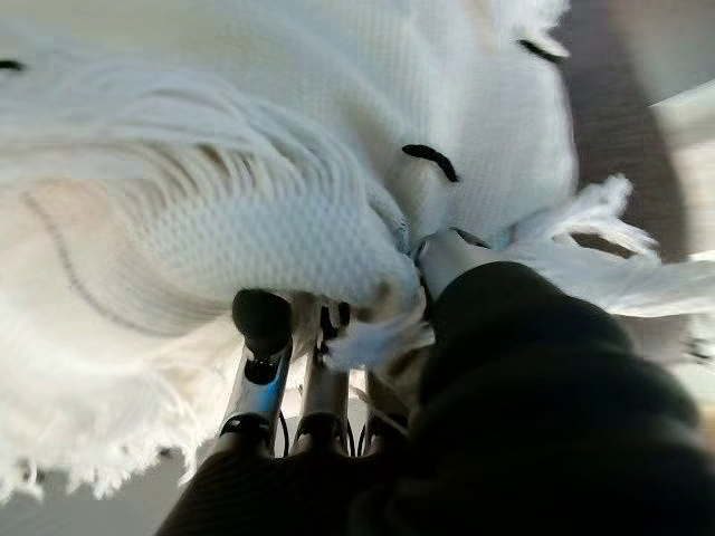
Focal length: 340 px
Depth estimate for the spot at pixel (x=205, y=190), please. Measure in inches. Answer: About 3.1 inches.
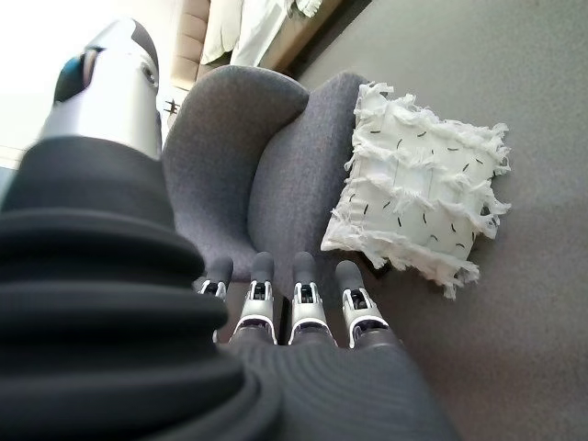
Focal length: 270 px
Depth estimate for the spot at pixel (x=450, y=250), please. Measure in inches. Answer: About 25.1 inches.
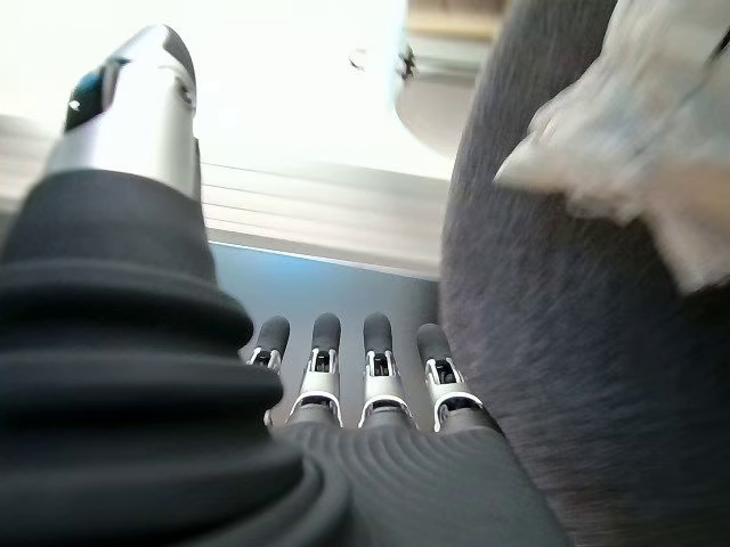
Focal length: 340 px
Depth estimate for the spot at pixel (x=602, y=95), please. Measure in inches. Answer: About 6.6 inches.
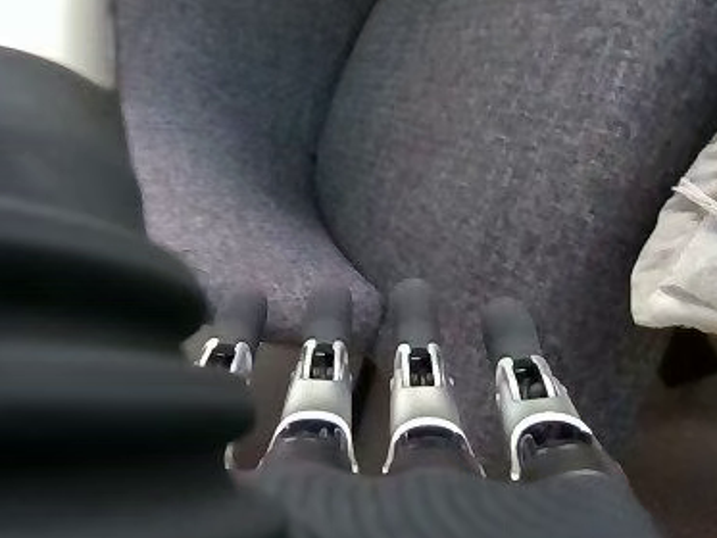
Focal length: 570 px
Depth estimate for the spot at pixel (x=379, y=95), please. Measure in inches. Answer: About 28.2 inches.
